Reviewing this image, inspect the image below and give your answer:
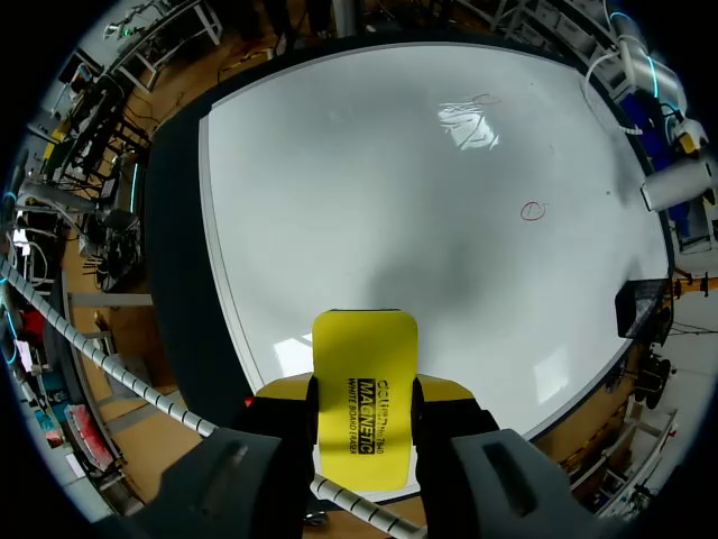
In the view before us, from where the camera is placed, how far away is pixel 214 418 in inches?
8.02

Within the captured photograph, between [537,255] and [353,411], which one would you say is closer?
[353,411]

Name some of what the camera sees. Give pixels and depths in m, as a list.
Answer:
- eraser (366, 410): 0.091 m

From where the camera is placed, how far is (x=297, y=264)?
211mm

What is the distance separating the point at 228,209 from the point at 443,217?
22.3cm

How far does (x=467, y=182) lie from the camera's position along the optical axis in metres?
0.213

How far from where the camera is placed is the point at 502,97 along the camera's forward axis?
0.722 feet

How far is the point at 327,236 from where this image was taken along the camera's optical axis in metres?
0.213

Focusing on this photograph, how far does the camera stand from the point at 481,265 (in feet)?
0.678

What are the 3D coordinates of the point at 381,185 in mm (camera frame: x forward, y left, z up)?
(215, -16, 85)

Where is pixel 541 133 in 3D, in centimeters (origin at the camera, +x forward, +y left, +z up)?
(21.5, -24.6, 19.8)

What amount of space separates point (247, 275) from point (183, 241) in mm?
109

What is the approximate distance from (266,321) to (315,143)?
0.622 ft

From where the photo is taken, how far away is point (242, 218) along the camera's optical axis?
217mm

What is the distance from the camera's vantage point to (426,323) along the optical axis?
0.671 ft

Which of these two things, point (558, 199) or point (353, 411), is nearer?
point (353, 411)

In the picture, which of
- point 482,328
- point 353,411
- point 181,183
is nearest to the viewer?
point 353,411

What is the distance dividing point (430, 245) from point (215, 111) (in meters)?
0.349
